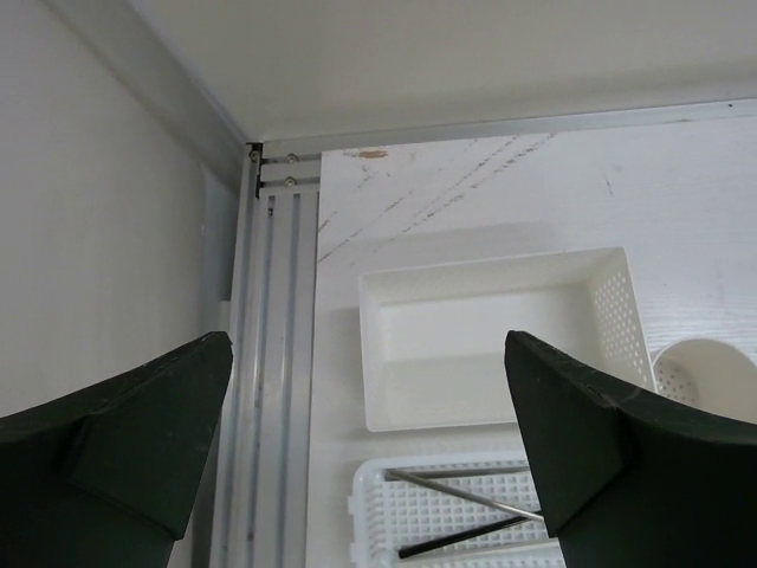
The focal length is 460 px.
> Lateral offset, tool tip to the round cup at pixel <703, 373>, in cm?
27 cm right.
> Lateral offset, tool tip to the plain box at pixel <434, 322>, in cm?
6 cm right.
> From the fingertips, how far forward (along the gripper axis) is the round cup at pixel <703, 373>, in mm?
About 100 mm.
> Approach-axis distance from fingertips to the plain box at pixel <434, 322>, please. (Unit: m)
About 0.17 m.
